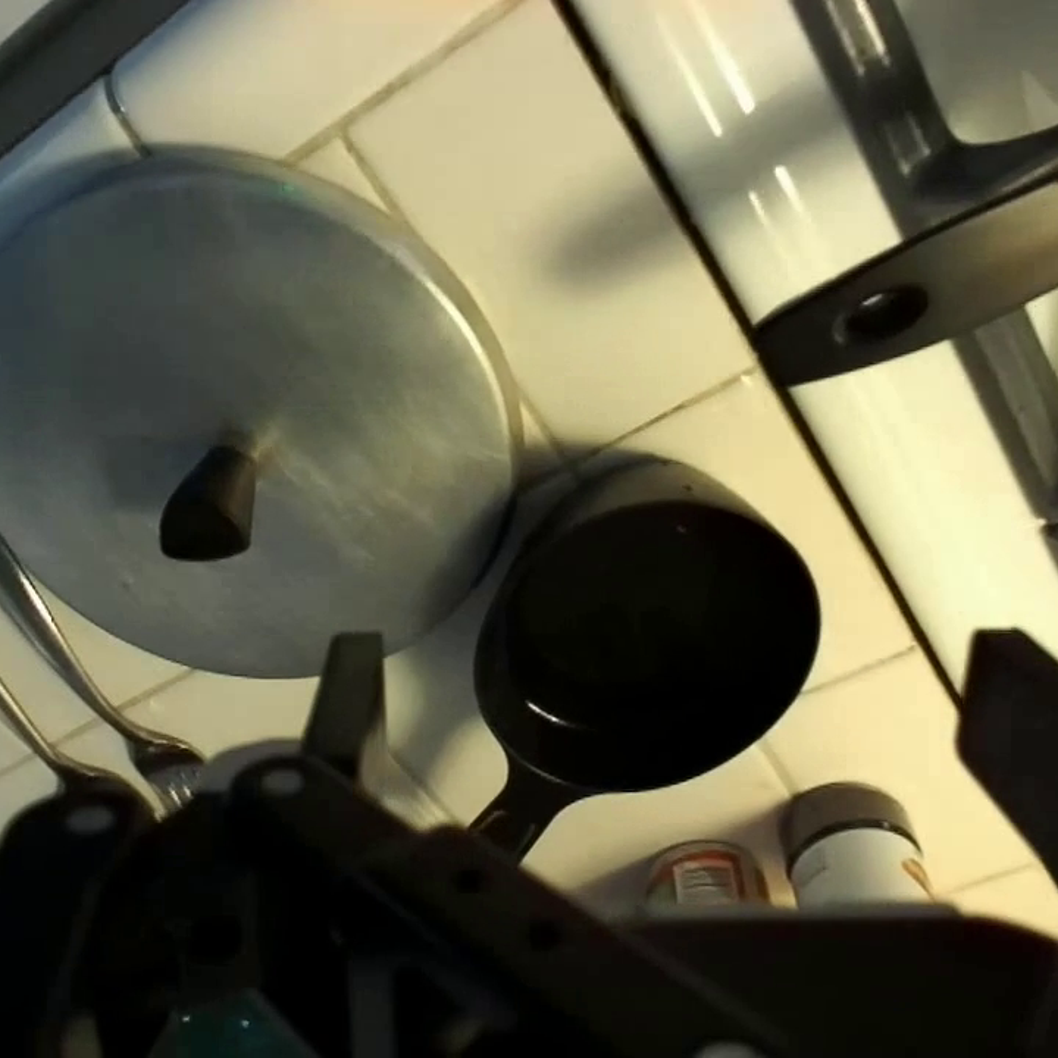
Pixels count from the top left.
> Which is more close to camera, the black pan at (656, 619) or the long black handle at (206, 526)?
The closer one is the long black handle.
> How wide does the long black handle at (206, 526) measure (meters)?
About 0.020 meters.
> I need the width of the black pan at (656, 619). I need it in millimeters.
Close to 96 millimeters.
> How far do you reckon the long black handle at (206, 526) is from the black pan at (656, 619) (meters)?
Roughly 0.127 meters.
